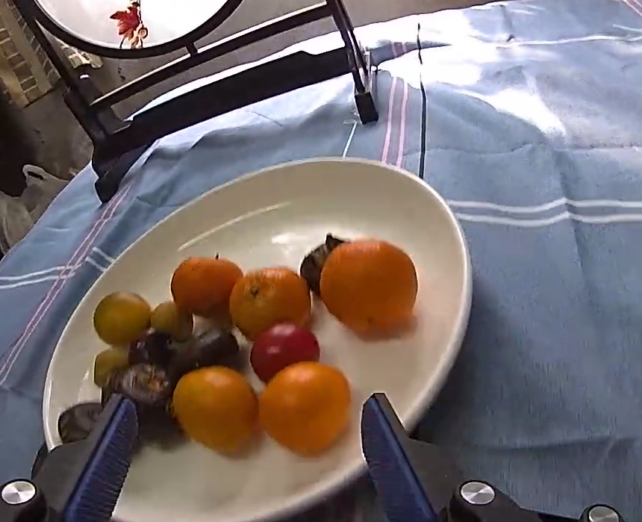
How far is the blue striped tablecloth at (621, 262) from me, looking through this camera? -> 0.206 metres
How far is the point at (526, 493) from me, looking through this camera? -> 0.144 metres
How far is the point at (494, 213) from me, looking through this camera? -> 0.269 metres
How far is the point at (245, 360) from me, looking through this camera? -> 0.239 metres
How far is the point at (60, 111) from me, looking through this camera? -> 1.312 metres
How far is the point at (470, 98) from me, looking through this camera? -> 0.388 metres
